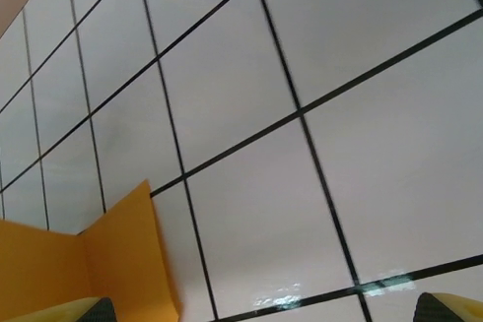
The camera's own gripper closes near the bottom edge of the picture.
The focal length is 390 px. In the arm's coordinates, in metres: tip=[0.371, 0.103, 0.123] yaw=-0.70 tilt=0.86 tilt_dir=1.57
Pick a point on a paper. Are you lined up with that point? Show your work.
Paper: pixel (123, 257)
Where the gripper would land, going straight down: (408, 273)
Error right in the picture ≈ -0.220 m
Error up in the picture ≈ 0.004 m
Picture right, in the arm's axes = (cos(yaw), sin(yaw)) = (cos(-0.70), sin(-0.70)) = (0.765, -0.644)
Picture up, in the arm's axes = (-sin(yaw), cos(yaw)) = (0.644, 0.765)
Move = error right × picture right + error up × picture up = -0.220 × (0.765, -0.644) + 0.004 × (0.644, 0.765) = (-0.166, 0.145) m
New position = tip + move = (0.371, 0.103) + (-0.166, 0.145) = (0.205, 0.248) m
Length of the move = √((-0.166)² + 0.145²) = 0.220 m
Lined up (within 0.02 m)? 0.220 ≥ 0.02, so no
